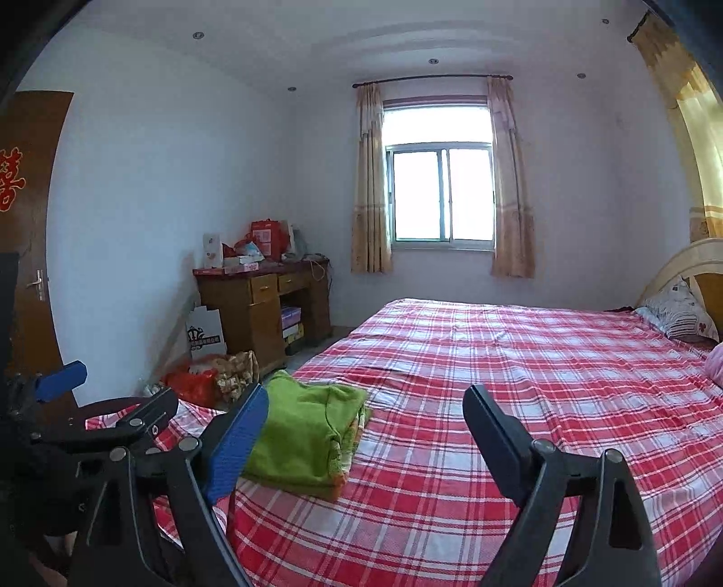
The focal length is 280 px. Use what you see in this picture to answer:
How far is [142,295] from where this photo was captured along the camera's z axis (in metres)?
1.342

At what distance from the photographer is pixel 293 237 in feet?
7.964

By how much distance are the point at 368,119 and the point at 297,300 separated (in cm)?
178.2

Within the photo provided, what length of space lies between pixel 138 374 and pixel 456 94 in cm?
334.0

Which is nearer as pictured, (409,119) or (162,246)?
(162,246)

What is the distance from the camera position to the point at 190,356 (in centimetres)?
170.6

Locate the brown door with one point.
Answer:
[23,190]

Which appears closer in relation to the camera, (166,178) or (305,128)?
(166,178)

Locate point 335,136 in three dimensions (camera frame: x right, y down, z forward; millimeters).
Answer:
(-263, -1723, 2340)

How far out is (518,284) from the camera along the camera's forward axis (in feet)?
6.619

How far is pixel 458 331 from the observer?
102.5cm

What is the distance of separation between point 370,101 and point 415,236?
140.0cm

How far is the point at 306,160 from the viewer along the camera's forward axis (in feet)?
8.183

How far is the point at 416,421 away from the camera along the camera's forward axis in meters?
0.502

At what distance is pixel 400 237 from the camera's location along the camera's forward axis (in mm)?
2389

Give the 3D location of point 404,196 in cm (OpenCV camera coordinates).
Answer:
(37.7, -101.9, 230.3)

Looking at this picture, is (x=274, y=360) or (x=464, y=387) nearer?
(x=464, y=387)

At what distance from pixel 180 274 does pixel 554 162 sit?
3034 millimetres
